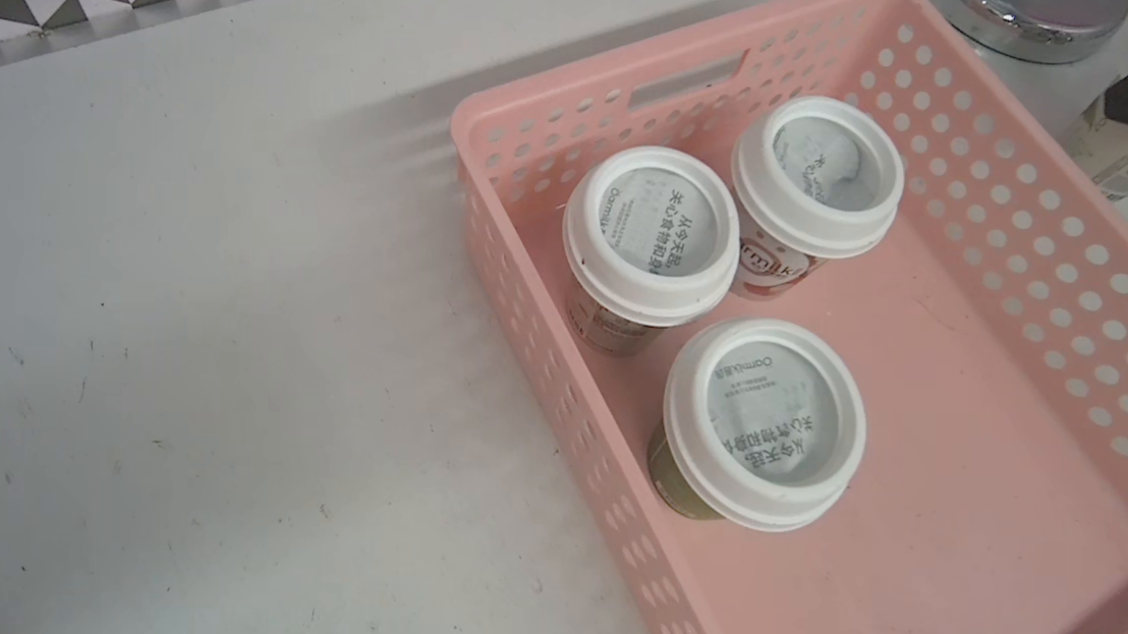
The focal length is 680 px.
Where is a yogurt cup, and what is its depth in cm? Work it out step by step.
Pixel: (819, 167)
Opposite edges: (814, 95), (820, 264)
Span in pixels = sqrt((820 - 814)**2 + (264 - 95)**2) = 169 px
Actual span ~ 7.6 cm
Depth = focal length * actual span / span in pixels = 680 * 7.6 / 169 = 30.6 cm
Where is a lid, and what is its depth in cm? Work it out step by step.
Pixel: (650, 213)
Opposite edges: (651, 147), (651, 325)
Span in pixels = 325 - 147 = 178 px
Actual span ~ 7.3 cm
Depth = focal length * actual span / span in pixels = 680 * 7.3 / 178 = 27.9 cm
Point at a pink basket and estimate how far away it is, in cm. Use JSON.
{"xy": [1104, 539], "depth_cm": 31.7}
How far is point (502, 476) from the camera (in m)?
0.30
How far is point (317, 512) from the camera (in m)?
0.29
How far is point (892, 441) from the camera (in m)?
0.33
